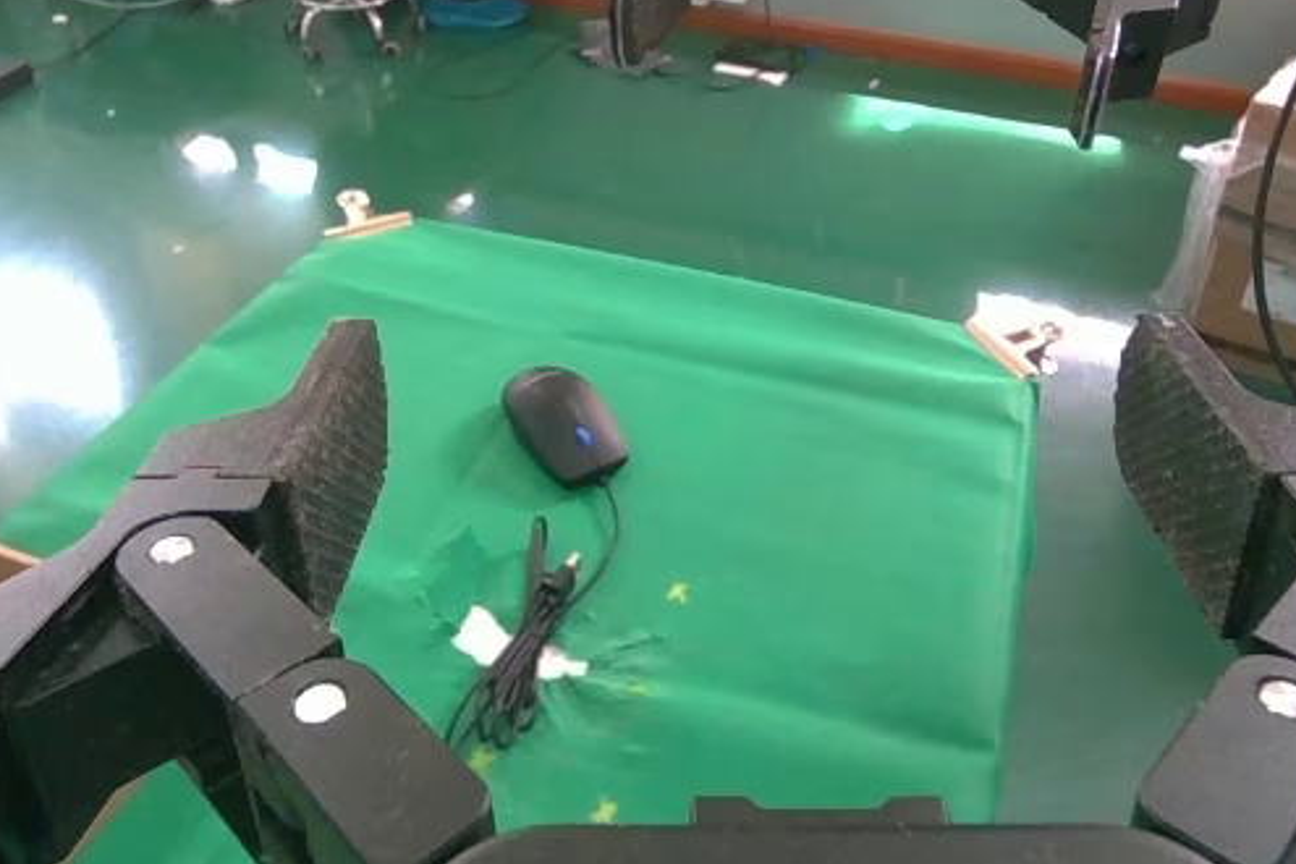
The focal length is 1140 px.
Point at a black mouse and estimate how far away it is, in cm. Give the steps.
Position in the image: (564, 425)
Edges: (528, 452), (601, 397)
Apparent span = √((601 − 528)² + (452 − 397)²) = 91 px
Real span ≈ 5.9 cm
Depth = focal length × real span ÷ apparent span = 1140 × 5.9 ÷ 91 = 73.9 cm
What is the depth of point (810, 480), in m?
0.73
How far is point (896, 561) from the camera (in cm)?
67.3
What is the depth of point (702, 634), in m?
0.62
